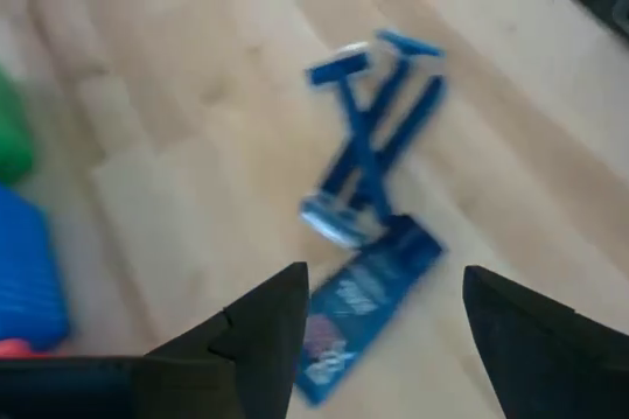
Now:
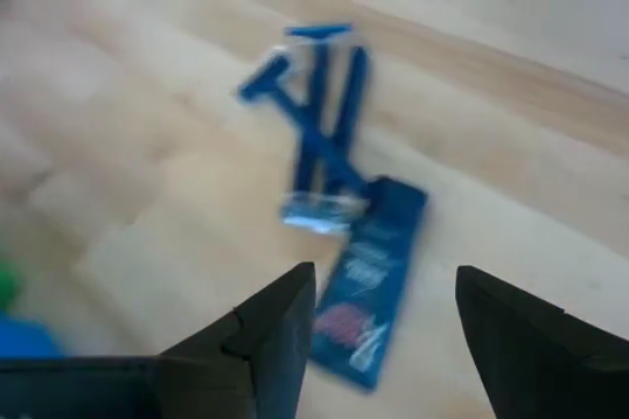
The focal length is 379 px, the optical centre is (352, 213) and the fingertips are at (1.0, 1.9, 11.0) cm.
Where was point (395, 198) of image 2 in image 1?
[411, 241]
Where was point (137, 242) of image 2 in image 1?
[156, 173]
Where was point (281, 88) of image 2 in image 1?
[350, 85]
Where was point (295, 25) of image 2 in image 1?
[393, 31]
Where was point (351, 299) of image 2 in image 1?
[333, 316]
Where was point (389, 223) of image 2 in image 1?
[396, 262]
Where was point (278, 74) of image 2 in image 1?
[352, 71]
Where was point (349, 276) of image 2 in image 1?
[339, 292]
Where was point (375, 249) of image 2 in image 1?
[374, 279]
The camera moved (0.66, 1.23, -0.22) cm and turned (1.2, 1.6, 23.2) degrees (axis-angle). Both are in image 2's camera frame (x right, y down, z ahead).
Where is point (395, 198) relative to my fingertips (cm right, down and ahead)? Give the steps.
Same point in image 1: (411, 241)
Lens distortion: small
With the camera's turn undone = (411, 241) rotated by (-1.2, -1.6, -23.2) degrees = (408, 225)
Parallax in y = 225 - 198 = 27 px
Pixels from centre = 225 - 213 = 12 px
Depth = (focal length × move down - pixels from centre × move ahead) / parallax = (379 × 1.23 - 12 × (-0.22)) / 27 = (466.17 - (-2.64)) / 27 = 468.81 / 27 = 17.4 cm
Right of the camera = (x - centre x) × depth / focal length = (395 - 352) × 17.4 / 379 = 2.0 cm
Down from the camera = (y - centre y) × depth / focal length = (198 - 213) × 17.4 / 379 = -0.7 cm
From the fingertips = (right, down, depth) - fingertips = (2.0, -0.7, 17.4) - (1.0, 1.9, 11.0) = (1.0, -2.6, 6.4) cm
Between the fingers? no
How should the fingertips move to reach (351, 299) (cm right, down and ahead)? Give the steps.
Same point in image 1: (333, 316)
Lens distortion: small
With the camera's turn undone = (333, 316) rotated by (-1.2, -1.6, -23.2) degrees = (367, 326)
Parallax in y = 326 - 299 = 27 px
Pixels from centre = 326 - 213 = 113 px
Depth = (focal length × move down - pixels from centre × move ahead) / parallax = (379 × 1.23 - 113 × (-0.22)) / 27 = (466.17 - (-24.86)) / 27 = 491.03 / 27 = 18.2 cm
Right of the camera = (x - centre x) × depth / focal length = (351 - 352) × 18.2 / 379 = 0.0 cm
Down from the camera = (y - centre y) × depth / focal length = (299 - 213) × 18.2 / 379 = 4.1 cm
From the fingertips = (right, down, depth) - fingertips = (0.0, 4.1, 18.2) - (1.0, 1.9, 11.0) = (-1.0, 2.2, 7.2) cm
Between the fingers? no
